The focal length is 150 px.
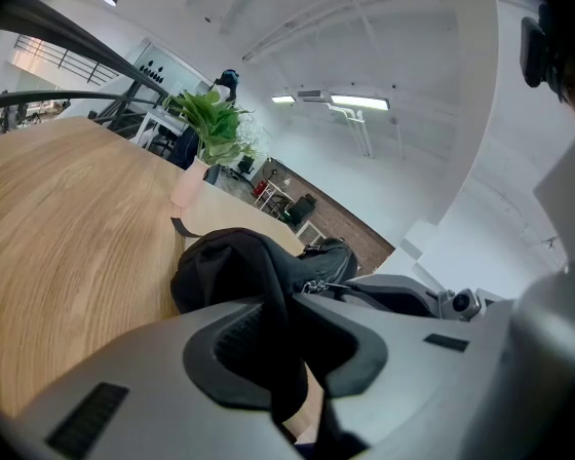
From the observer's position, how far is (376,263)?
2.737m

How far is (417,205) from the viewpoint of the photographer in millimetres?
2463

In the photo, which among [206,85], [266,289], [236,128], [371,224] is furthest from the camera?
[206,85]

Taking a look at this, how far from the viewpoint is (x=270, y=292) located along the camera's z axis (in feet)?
0.321

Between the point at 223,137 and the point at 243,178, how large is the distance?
5550 mm

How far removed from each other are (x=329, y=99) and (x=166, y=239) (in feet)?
11.593

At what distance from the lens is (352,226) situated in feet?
10.521

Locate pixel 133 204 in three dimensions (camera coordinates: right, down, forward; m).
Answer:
(-0.299, -0.045, 0.221)

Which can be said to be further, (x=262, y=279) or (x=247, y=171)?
(x=247, y=171)

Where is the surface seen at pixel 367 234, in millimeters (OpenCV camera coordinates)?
(1616, 106, 2986)

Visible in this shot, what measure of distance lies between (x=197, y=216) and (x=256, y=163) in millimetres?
5642

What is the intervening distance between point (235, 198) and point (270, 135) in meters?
5.772

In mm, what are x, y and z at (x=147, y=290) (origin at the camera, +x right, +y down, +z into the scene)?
(-178, 81, 150)

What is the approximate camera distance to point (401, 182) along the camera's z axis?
2718 mm

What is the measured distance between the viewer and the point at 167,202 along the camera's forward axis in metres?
0.311

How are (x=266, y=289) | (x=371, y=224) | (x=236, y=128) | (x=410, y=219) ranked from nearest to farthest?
(x=266, y=289)
(x=236, y=128)
(x=410, y=219)
(x=371, y=224)

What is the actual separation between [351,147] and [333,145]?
56.4 cm

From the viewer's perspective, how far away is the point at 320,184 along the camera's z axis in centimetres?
386.4

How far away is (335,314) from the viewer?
0.074 m

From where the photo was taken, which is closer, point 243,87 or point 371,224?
point 371,224

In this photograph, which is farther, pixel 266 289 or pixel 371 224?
pixel 371 224

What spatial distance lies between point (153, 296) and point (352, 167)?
4051mm

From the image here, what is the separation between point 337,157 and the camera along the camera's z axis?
12.309 feet
